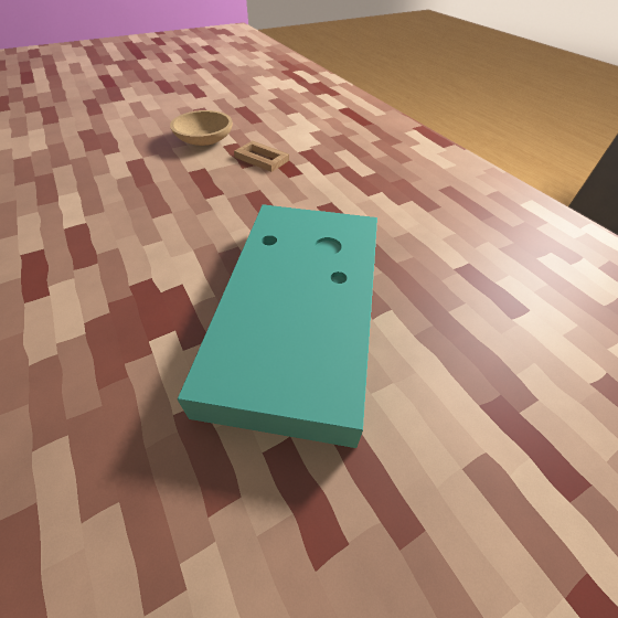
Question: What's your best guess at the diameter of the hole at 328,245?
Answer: Roughly 2.3 centimeters

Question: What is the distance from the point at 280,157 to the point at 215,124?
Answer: Roughly 13.2 centimeters

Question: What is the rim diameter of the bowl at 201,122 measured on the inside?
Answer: Roughly 7.2 centimeters

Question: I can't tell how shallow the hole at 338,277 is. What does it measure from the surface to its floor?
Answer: Roughly 0.5 centimeters

